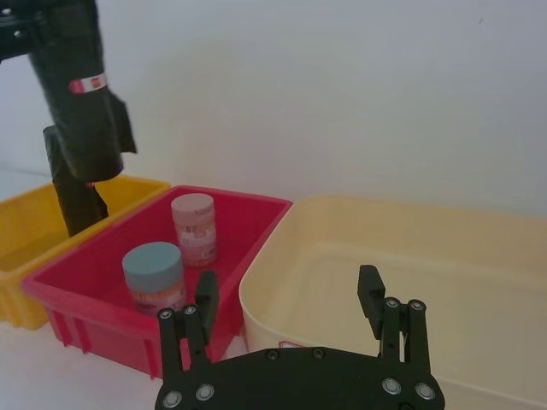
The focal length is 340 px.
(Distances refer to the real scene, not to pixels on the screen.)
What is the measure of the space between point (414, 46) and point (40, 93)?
0.646m

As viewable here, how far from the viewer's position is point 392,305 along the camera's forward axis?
5.82 inches

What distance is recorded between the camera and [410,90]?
39.7 cm

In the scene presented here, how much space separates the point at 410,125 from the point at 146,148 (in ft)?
1.421

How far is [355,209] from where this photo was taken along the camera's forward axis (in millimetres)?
431

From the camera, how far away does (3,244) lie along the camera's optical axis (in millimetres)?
436

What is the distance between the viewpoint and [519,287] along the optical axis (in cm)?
38.1

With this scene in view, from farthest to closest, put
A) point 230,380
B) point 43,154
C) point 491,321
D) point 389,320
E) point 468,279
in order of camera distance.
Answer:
point 43,154 → point 468,279 → point 491,321 → point 389,320 → point 230,380

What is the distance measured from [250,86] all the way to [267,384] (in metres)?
0.433

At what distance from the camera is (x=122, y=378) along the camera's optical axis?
0.285m

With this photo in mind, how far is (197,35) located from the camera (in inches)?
18.22

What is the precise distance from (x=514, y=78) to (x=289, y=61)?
0.844 feet

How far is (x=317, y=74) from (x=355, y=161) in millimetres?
127

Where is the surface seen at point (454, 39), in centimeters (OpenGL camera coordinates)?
(19.7, 18.2, -36.6)

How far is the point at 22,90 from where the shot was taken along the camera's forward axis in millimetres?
634

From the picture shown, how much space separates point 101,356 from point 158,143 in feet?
1.219

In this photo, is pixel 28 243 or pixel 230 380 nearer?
pixel 230 380

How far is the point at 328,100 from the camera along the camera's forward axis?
43.9 centimetres

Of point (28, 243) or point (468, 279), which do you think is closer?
point (468, 279)

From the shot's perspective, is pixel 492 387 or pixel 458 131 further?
pixel 458 131

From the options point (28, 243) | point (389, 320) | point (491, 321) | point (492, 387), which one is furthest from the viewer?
point (28, 243)

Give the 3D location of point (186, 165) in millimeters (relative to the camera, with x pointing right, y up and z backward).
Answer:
(-151, 68, -575)

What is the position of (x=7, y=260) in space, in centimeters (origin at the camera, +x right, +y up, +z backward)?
(-34.8, -7.3, -43.2)
